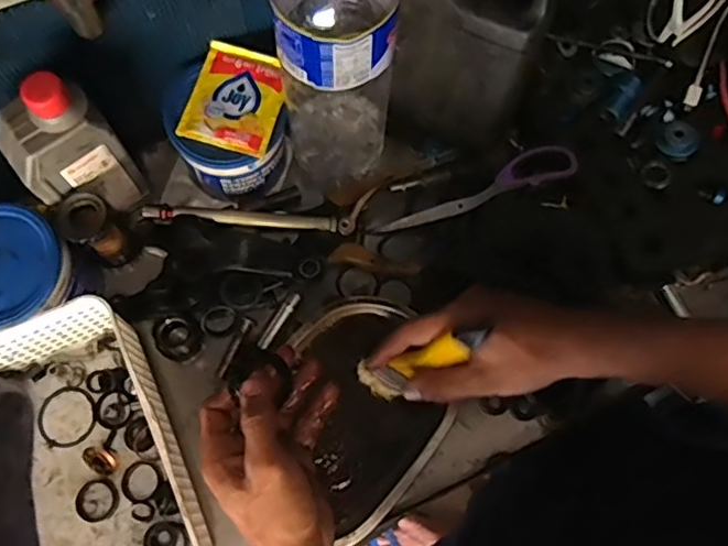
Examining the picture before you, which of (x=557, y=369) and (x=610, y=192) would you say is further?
(x=610, y=192)

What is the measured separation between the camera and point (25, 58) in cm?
46.9

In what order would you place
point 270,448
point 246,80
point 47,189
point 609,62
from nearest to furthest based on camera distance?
point 270,448 → point 47,189 → point 246,80 → point 609,62

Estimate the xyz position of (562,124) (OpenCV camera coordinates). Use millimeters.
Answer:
(184, -138, 588)

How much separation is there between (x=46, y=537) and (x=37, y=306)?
19.7 centimetres

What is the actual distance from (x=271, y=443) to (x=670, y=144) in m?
0.433

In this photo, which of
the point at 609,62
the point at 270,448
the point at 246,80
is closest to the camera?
the point at 270,448

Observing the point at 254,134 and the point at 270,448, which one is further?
the point at 254,134

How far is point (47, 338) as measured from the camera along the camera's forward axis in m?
0.519

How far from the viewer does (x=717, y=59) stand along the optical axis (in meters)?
0.579

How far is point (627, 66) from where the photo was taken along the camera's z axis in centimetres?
59.9

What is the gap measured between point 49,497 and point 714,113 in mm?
682

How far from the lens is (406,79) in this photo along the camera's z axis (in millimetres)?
591

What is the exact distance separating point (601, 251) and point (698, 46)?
8.60 inches

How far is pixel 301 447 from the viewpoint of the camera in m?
0.464

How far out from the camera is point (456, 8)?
504 mm

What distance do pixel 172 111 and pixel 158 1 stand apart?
0.299ft

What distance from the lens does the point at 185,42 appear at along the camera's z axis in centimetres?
52.9

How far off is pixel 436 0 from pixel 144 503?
483 mm

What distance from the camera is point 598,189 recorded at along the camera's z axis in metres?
0.562

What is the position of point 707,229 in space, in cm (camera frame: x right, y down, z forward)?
(29.5, -3.7, 55.0)

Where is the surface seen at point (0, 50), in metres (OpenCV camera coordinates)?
(-0.270, -0.166, 0.452)
